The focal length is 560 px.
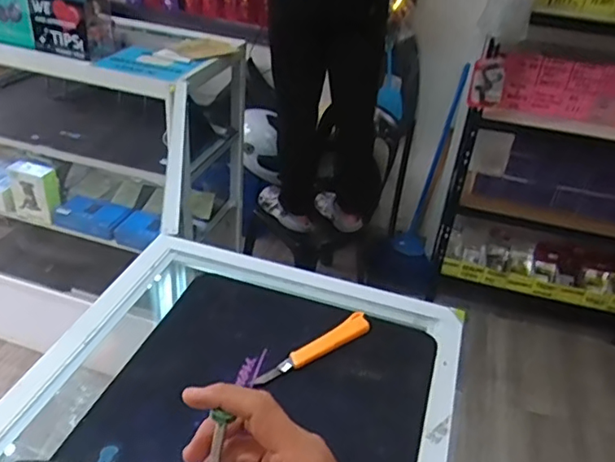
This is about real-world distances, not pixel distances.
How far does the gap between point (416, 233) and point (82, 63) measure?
1585 mm

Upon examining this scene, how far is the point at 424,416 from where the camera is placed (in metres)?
0.549

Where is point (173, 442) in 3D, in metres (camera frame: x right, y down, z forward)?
(-0.118, 0.188, 0.497)

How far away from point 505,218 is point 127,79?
1411mm

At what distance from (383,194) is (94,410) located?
1943mm

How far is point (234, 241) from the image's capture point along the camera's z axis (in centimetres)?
191.6

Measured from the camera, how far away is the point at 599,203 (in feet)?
6.827

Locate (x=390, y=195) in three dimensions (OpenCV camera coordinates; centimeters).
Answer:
(35.2, -15.0, 237.5)

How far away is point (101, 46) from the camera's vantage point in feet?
4.642

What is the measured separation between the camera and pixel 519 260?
2.204 m

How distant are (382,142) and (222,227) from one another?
69.1 centimetres

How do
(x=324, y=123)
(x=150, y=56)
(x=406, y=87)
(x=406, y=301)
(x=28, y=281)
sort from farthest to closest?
(x=406, y=87) > (x=324, y=123) > (x=28, y=281) > (x=150, y=56) > (x=406, y=301)

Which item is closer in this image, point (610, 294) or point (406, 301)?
point (406, 301)

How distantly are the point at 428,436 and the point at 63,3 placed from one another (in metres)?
1.319

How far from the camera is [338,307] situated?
68.5 cm

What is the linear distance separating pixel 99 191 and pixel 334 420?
149.5 centimetres

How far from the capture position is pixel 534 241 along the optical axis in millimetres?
2169

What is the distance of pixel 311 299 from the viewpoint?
0.697 metres

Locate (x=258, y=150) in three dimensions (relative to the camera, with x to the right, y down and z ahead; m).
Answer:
(-0.205, -0.334, 2.345)

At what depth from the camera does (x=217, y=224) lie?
191.4 centimetres

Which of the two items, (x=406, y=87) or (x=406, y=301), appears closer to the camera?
(x=406, y=301)

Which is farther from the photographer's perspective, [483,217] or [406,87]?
[406,87]

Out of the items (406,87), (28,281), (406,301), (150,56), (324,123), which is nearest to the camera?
(406,301)
